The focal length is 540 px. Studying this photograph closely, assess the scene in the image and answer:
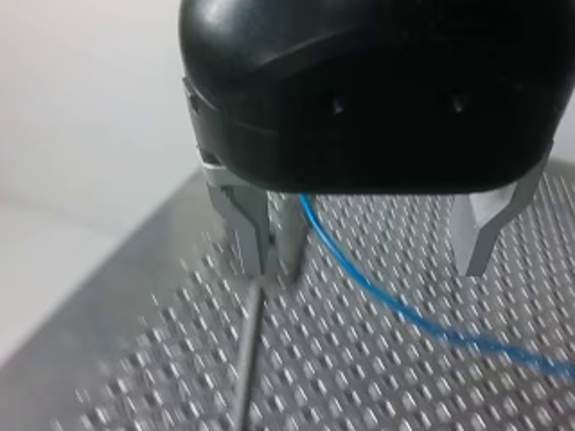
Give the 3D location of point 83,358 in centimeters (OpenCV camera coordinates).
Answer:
(-11.2, 7.9, 30.8)

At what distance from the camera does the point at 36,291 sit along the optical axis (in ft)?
4.431

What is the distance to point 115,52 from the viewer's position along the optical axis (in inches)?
50.67

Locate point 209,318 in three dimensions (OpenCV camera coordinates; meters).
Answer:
(-0.049, 0.065, 0.347)

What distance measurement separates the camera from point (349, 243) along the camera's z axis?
17.49 inches

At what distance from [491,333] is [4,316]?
1.200 metres

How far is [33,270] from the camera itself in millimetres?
1414

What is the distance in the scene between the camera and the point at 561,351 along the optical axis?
36.8 centimetres

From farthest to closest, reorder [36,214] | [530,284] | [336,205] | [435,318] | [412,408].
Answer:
[36,214] > [336,205] > [530,284] > [435,318] > [412,408]

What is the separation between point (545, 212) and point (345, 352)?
1.048ft

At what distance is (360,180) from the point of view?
0.302ft

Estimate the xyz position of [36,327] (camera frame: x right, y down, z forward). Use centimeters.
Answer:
(-14.3, 6.4, 32.2)

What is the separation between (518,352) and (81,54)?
1237 mm

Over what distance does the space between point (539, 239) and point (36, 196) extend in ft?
4.739

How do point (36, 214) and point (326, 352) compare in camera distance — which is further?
point (36, 214)

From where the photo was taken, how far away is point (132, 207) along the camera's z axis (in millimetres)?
1501

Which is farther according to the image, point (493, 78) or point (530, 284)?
point (530, 284)

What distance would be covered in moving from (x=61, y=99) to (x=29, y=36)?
155mm

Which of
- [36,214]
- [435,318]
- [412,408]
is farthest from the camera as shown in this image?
[36,214]

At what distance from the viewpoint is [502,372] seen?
342 millimetres

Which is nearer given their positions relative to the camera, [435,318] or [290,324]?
[290,324]

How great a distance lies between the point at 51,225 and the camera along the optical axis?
1578 millimetres

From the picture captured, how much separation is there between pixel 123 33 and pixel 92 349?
1089mm
